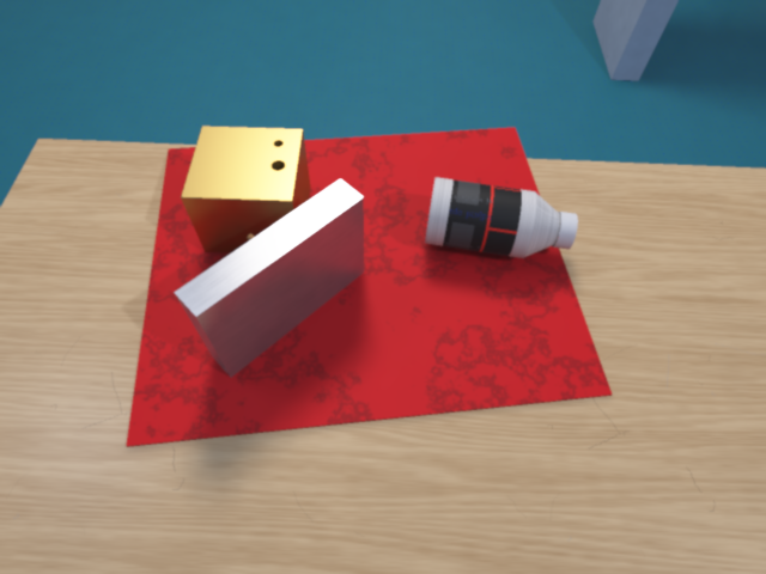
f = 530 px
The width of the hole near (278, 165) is 1.2 cm.
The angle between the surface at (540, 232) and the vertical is 31°.
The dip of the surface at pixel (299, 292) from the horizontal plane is 90°.
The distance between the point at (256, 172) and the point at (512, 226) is 20.5 cm.
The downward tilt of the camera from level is 58°.
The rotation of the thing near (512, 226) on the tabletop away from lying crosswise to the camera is 10°.
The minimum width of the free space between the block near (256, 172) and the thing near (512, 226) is 10.4 cm.
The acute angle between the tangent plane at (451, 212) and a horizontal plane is 39°.
